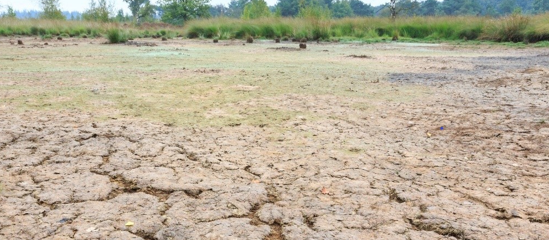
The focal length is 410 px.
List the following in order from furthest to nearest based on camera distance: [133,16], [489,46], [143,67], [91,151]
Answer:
[133,16]
[489,46]
[143,67]
[91,151]

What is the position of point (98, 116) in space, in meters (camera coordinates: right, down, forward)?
(-1.10, -0.02, 2.46)

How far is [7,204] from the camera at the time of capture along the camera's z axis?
1.33 meters

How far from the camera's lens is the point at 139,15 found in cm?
3850

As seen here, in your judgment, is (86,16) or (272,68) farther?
(86,16)

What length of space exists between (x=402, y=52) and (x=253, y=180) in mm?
7242

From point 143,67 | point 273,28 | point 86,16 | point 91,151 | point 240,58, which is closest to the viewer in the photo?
point 91,151

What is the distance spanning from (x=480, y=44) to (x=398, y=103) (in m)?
9.45

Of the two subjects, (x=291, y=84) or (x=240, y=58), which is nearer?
(x=291, y=84)

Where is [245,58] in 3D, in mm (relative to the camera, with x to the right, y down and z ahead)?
(-485, -1011, 6611)

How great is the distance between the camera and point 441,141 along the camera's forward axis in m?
2.12

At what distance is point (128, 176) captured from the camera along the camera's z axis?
161 cm

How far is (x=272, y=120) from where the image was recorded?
98.1 inches

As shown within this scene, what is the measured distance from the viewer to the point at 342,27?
15.4 metres

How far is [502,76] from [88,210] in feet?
14.1

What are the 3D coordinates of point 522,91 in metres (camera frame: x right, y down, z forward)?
(2.02, -0.23, 3.44)

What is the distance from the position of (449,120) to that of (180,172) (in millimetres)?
1692

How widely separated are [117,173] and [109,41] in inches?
397

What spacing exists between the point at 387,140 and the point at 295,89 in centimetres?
153

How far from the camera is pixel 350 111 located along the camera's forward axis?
2746 mm

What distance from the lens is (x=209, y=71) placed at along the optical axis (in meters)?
4.70

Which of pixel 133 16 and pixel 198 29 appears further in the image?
pixel 133 16

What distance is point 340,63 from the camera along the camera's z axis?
5.79m
